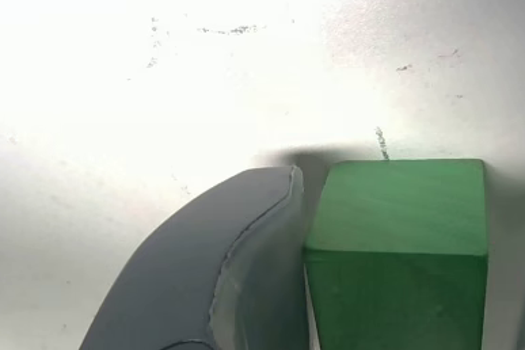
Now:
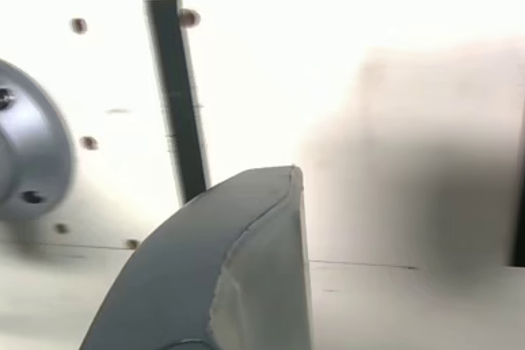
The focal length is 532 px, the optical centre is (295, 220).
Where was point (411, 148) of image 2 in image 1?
out of view
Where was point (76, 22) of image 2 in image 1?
out of view
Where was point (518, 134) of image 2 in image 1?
out of view
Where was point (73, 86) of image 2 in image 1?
out of view
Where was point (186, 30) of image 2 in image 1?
out of view
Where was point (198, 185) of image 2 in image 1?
out of view
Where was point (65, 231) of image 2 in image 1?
out of view
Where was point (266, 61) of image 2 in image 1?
out of view
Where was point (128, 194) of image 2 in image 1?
out of view
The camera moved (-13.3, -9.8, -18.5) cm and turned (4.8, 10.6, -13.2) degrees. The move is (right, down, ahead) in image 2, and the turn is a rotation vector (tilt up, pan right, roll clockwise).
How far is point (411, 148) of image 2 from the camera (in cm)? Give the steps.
Match in image 1: out of view, so can't triangulate
Depth by eye ≈ 27.7 cm
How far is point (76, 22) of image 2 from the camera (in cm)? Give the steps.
Match in image 1: out of view, so can't triangulate
Depth by eye ≈ 28.1 cm
